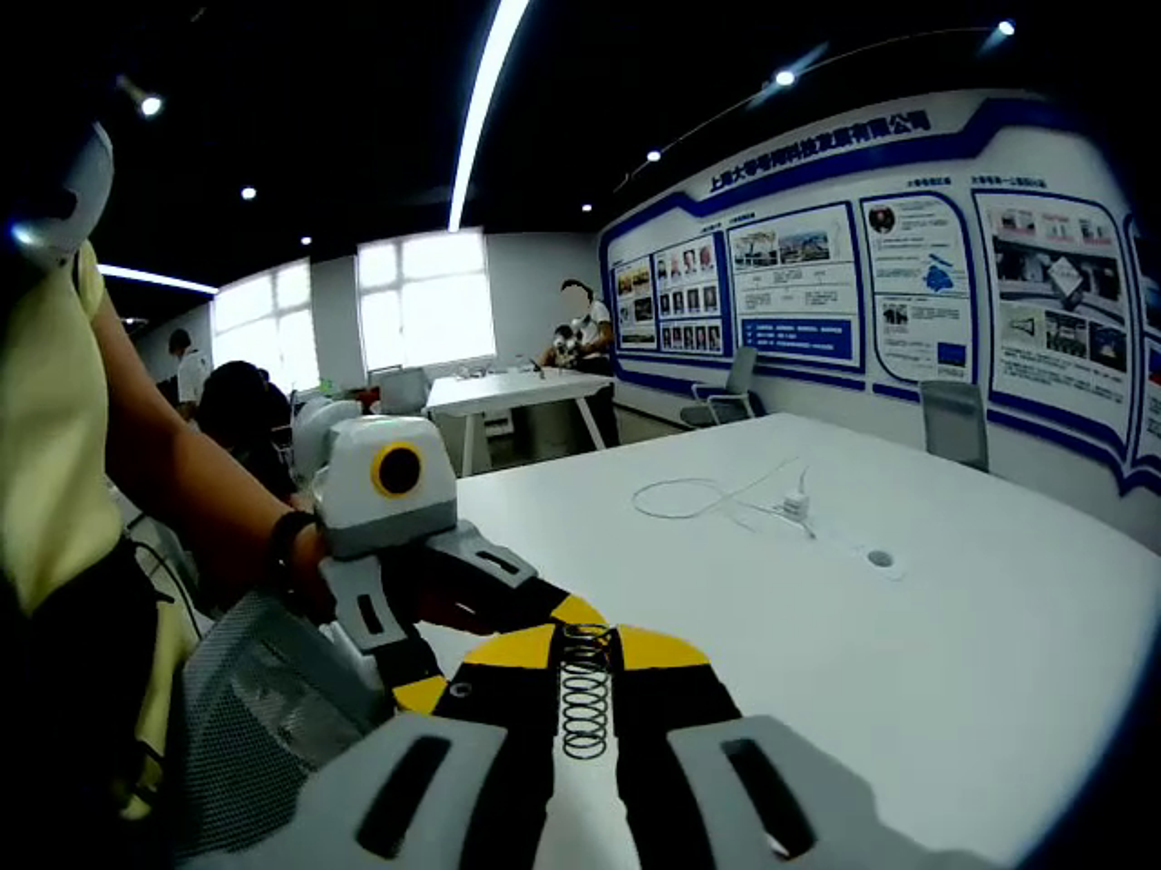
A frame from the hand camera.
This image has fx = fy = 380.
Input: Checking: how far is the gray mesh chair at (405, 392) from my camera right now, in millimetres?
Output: 3224 mm.
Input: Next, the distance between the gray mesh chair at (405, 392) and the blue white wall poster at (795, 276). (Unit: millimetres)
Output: 3352 mm.
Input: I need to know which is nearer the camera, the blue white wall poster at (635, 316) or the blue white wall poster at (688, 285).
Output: The blue white wall poster at (688, 285).
